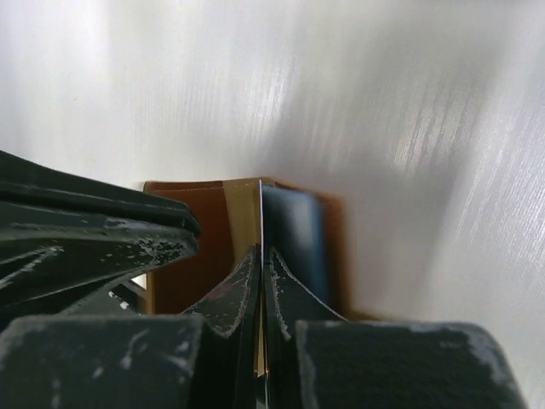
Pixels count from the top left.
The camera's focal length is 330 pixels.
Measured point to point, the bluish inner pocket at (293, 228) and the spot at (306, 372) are 5.3 inches apart.
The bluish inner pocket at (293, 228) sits 6.5 inches from the camera.
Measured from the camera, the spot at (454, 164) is 4.9 inches away.
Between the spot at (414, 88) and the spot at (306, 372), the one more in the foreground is the spot at (306, 372).
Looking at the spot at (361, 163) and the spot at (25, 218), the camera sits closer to the spot at (25, 218).
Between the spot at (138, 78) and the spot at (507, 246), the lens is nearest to the spot at (507, 246).
